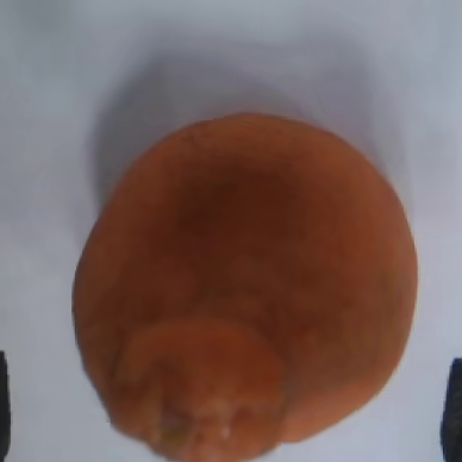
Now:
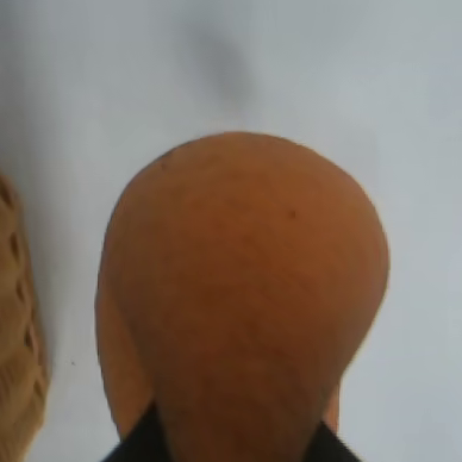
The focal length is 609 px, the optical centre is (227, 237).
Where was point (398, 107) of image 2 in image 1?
out of view
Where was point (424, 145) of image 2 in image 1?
[421, 49]
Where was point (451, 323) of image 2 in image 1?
[460, 286]
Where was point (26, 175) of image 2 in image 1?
out of view
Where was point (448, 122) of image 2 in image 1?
[455, 11]
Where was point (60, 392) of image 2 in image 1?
out of view
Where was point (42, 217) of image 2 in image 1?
out of view
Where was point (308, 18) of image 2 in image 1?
out of view
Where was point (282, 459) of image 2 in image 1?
on the gripper
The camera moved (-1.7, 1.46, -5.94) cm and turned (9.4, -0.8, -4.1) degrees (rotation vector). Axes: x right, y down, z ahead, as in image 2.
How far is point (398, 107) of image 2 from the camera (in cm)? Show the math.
In image 1: out of view, so can't triangulate
Depth by eye ≈ 21.5 cm
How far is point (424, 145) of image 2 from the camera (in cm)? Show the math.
In image 1: (421, 49)
Lens distortion: small
Corrected for the turn = (421, 49) rotated by (-9.4, 0.8, 4.1) degrees = (433, 167)
Parallax in y = 167 − 145 = 22 px
Pixels from centre = 167 − 237 = -70 px
Depth = (focal length × move down − pixels from centre × move ahead) ÷ parallax = (609 × 1.46 − (-70) × (-5.94)) ÷ 22 = (889.14 − 415.8) ÷ 22 = 473.34 ÷ 22 = 21.5 cm
